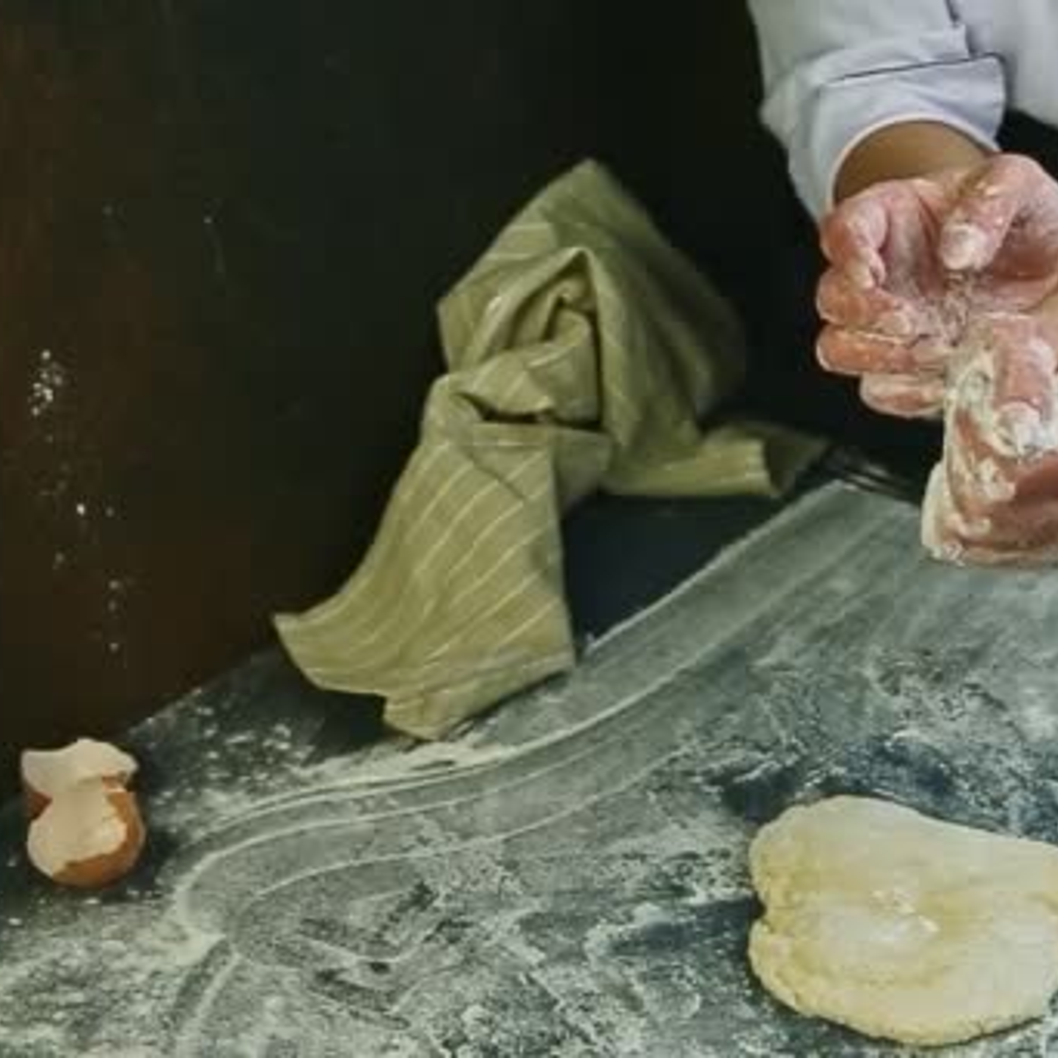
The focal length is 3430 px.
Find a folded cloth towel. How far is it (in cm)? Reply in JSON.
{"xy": [530, 450], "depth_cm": 185.3}
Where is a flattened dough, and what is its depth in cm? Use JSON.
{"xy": [914, 920], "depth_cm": 157.6}
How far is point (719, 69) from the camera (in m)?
2.040
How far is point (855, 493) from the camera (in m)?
1.927
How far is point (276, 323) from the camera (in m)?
1.780
